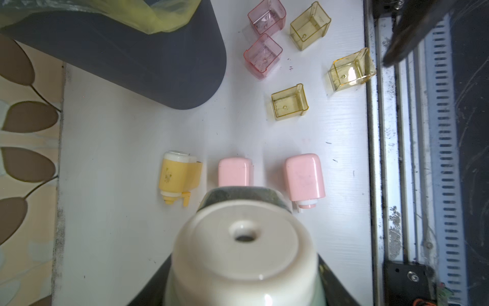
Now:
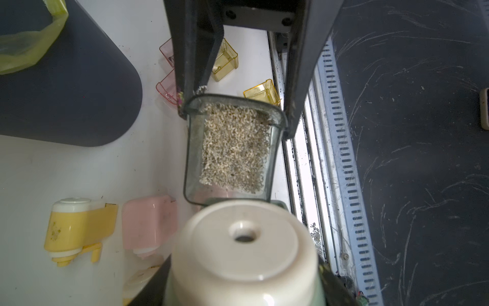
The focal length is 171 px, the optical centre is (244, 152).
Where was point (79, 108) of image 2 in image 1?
[191, 70]
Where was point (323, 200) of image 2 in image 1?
[408, 184]
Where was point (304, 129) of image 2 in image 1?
[395, 107]
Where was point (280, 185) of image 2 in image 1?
[360, 163]
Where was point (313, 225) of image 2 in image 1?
[394, 208]
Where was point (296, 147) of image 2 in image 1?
[383, 125]
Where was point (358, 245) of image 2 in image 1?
[446, 238]
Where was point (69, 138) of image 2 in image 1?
[173, 99]
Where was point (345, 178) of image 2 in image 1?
[441, 165]
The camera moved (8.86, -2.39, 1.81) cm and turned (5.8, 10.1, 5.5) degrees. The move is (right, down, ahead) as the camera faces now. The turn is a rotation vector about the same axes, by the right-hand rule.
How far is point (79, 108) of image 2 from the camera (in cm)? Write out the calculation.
Same point in image 1: (191, 70)
Lens distortion: small, but non-square pixels can throw off triangulation
Depth by eye ≈ 22.8 cm
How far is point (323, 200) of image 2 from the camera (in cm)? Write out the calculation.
Same point in image 1: (408, 184)
Lens distortion: small
Corrected for the turn = (408, 184) rotated by (-5.8, -10.1, -5.5) degrees = (363, 184)
Parallax in x = 363 - 323 = 40 px
Pixels from centre = 363 - 244 = 119 px
Depth = (focal length × move right - pixels from centre × move ahead) / parallax = (171 × 8.86 - 119 × 1.81) / 40 = (1515.06 - 215.39) / 40 = 1299.67 / 40 = 32.5 cm
